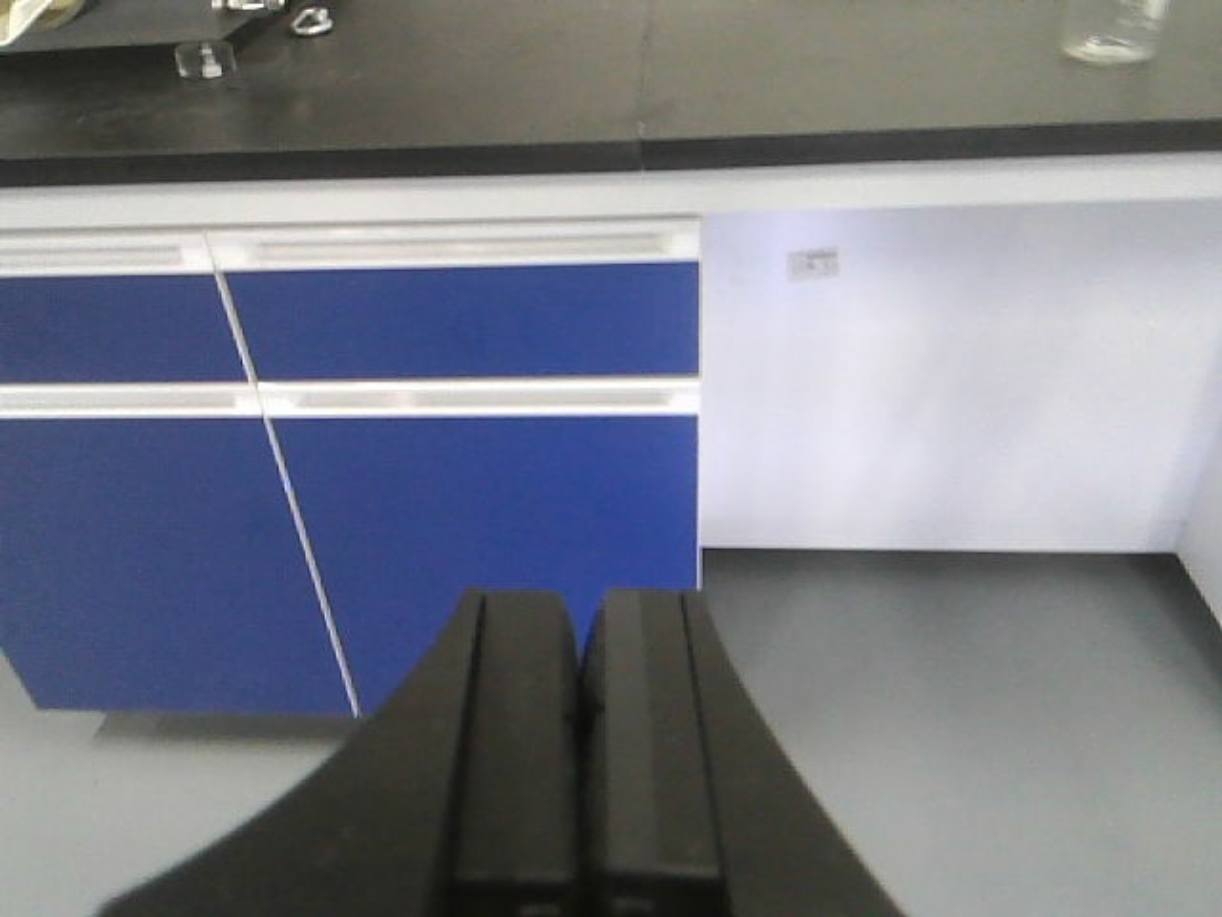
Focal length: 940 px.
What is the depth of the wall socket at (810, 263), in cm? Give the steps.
Real span: about 5.8 cm
Endpoints: (787, 266), (836, 261)
Apparent span = sqrt((836 - 787)^2 + (266 - 261)^2) = 49 px
Distance = focal length * real span / apparent span = 940 * 5.8 / 49 = 111.3 cm
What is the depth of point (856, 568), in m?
1.407
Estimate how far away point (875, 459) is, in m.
1.275
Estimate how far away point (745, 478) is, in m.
1.325
